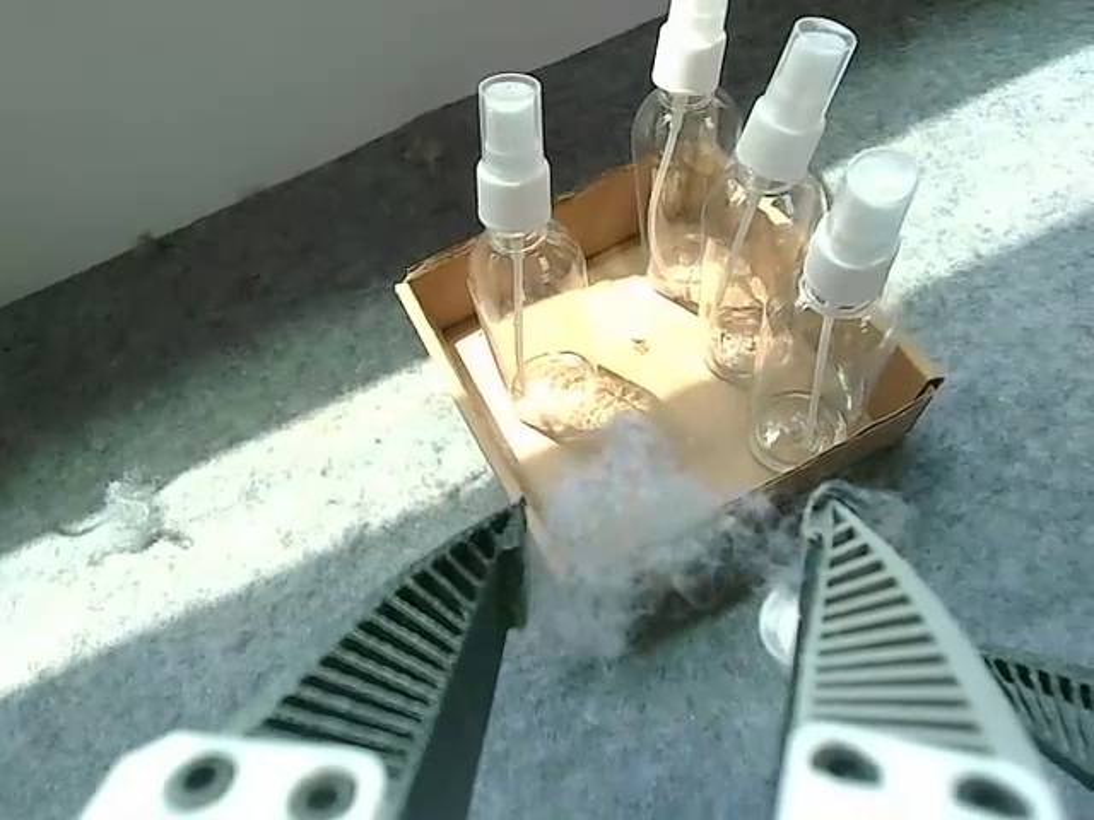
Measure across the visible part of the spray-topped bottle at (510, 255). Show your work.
True size ≈ 3.5 cm
Opposite edges: (470, 259), (579, 251)
Size in the image = √((579 − 470)² + (259 − 251)²) = 109 px
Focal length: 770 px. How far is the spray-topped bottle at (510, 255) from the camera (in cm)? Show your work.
Distance from the camera = focal length × true size / size in the image = 770 × 3.5 / 109 = 24.7 cm
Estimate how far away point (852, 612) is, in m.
0.097
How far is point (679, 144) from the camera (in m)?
0.267
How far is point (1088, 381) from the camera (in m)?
0.291
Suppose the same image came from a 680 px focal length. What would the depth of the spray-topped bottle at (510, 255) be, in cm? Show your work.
Distance from the camera = focal length × true size / size in the image = 680 × 3.5 / 109 = 21.8 cm
